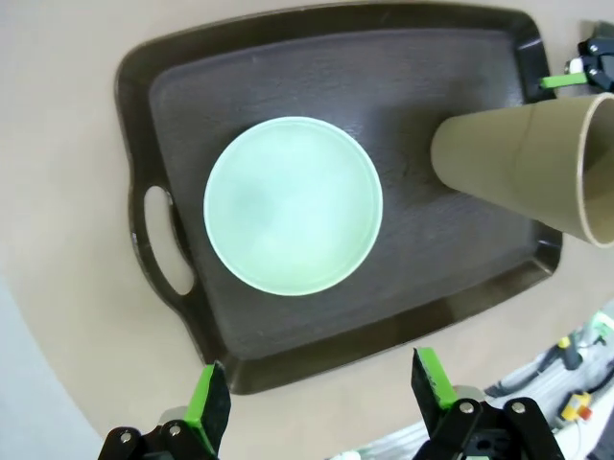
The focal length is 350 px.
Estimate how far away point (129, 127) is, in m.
0.219
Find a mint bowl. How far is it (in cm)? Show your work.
Location: (293, 205)
Opposite edges: (203, 206), (382, 206)
Size in the image = 382 - 203 = 179 px
Physical size ≈ 12.8 cm
Depth = focal length * physical size / size in the image = 350 * 12.8 / 179 = 25.0 cm
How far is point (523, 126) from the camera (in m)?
0.179
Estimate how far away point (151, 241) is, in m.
0.246
